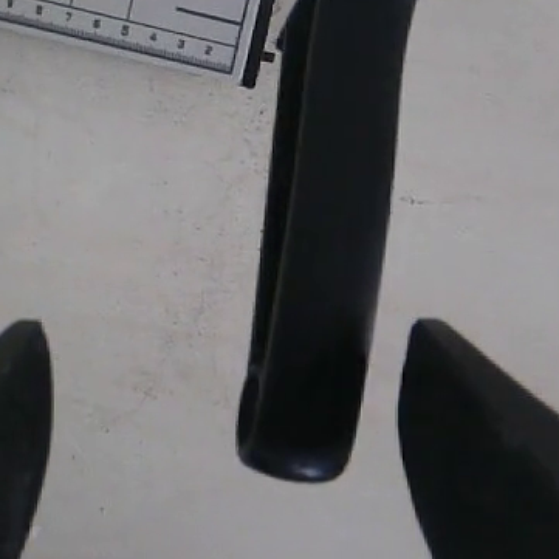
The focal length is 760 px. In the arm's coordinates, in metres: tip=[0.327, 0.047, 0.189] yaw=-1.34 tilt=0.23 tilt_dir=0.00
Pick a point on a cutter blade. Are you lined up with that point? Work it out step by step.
Cutter blade: pixel (336, 189)
Where the gripper would land: (197, 186)
Gap right in the picture ≈ 0.020 m
Gap up in the picture ≈ 0.027 m
Picture right, in the arm's axes = (cos(yaw), sin(yaw)) = (cos(-1.34), sin(-1.34)) = (0.229, -0.973)
Picture up, in the arm's axes = (-sin(yaw), cos(yaw)) = (0.973, 0.229)
Move = gap right · picture right + gap up · picture up = 0.020 · (0.229, -0.973) + 0.027 · (0.973, 0.229) = (0.031, -0.013) m
Goal = tip + move = (0.327, 0.047) + (0.031, -0.013) = (0.358, 0.034) m
Length of the move = √(0.031² + (-0.013)²) = 0.034 m
Lined up (within 0.02 m)? 0.034 ≥ 0.02, so no
